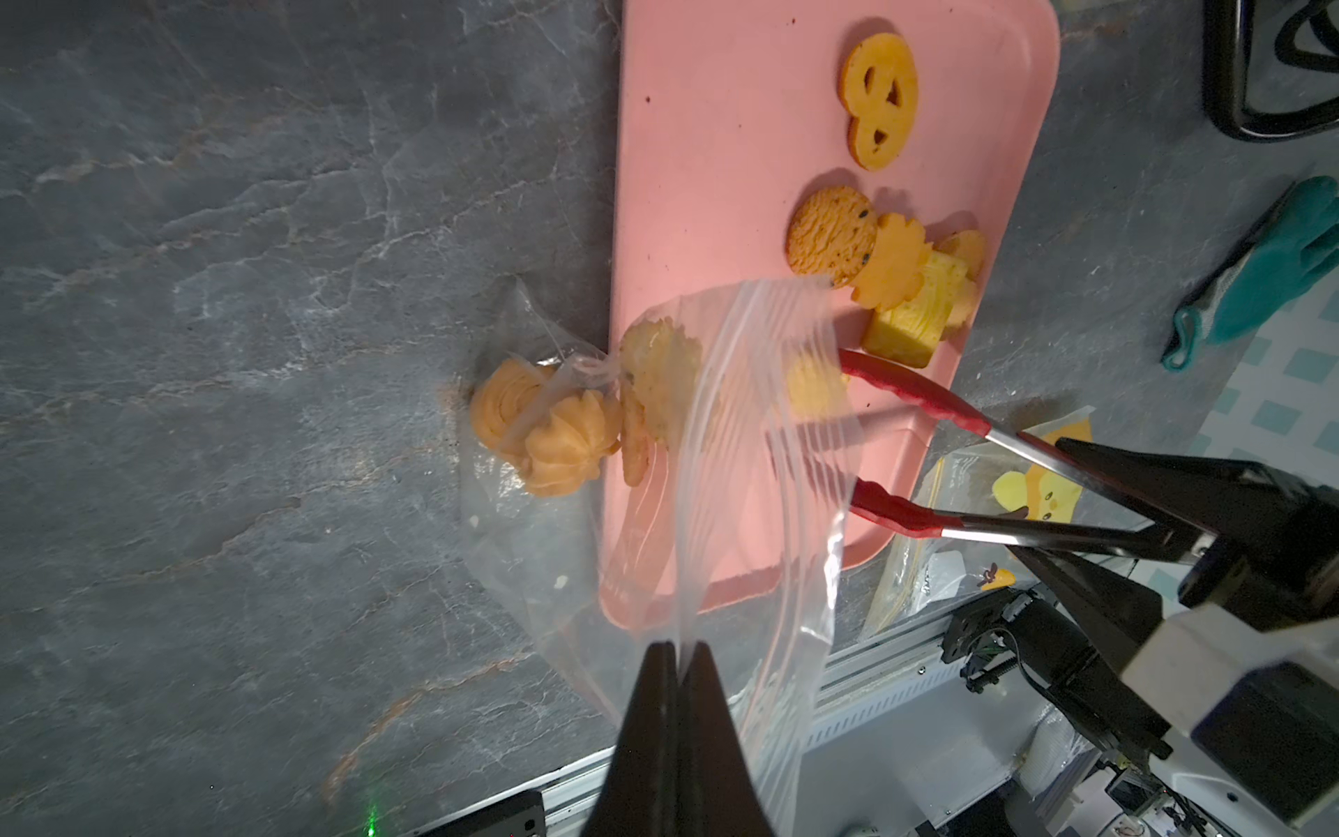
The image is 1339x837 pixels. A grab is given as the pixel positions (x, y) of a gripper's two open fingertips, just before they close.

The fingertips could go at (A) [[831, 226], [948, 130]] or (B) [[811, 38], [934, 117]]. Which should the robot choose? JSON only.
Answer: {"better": "B", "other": "misses"}

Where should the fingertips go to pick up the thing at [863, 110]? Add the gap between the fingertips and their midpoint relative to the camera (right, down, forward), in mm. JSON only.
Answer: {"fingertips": [[854, 10], [896, 174]], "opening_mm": 67, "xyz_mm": [88, -124, 202]}

